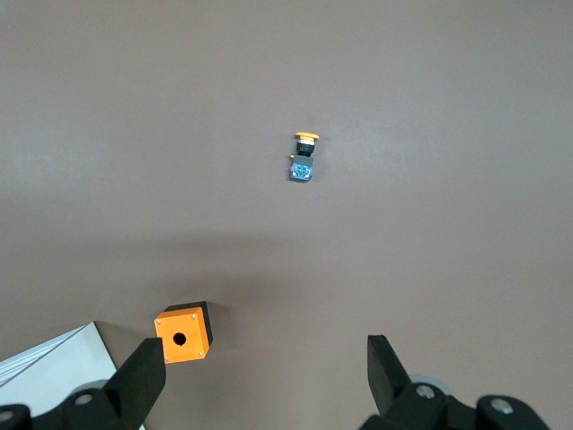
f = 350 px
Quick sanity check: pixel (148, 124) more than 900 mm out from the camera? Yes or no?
No.

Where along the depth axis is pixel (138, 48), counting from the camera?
576 mm.

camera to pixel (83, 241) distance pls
612 mm.

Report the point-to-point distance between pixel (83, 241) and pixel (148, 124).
238 mm.

